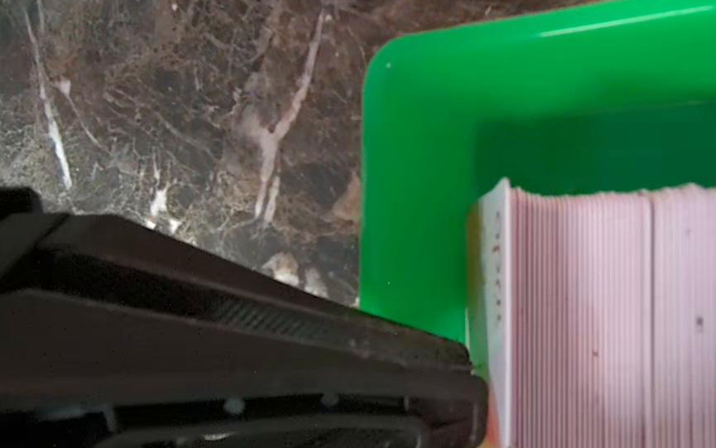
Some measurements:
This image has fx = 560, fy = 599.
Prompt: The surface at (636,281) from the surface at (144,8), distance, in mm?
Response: 230 millimeters

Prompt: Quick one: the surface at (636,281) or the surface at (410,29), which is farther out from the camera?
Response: The surface at (410,29)

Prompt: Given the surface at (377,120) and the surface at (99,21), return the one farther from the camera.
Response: The surface at (99,21)

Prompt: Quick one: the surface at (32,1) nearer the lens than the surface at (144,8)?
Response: No

